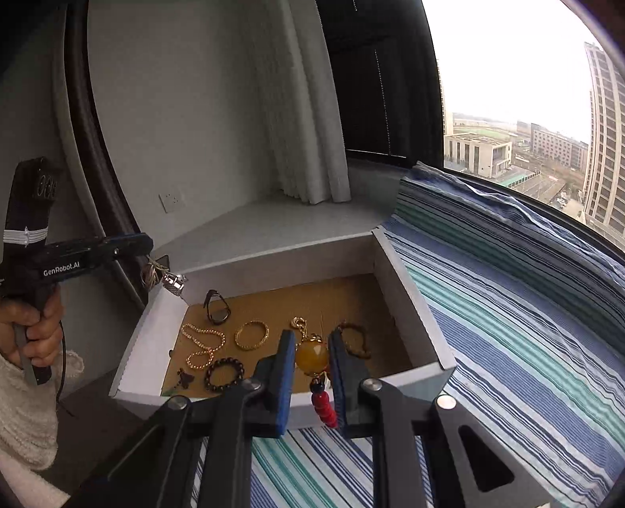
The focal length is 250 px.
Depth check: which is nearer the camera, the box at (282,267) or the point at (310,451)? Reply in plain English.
The point at (310,451), by the look of it.

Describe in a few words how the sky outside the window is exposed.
Overexposed, nearly pure white

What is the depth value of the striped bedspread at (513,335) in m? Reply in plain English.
It's about 0.297 m away.

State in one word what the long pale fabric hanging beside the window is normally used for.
Shading

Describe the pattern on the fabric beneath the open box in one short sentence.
It has stripes in blue, teal, white and dark tones.

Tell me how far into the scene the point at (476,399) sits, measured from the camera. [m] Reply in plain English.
I'd estimate 0.238 m.

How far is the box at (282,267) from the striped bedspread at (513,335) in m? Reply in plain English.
I'd say 0.455 m.

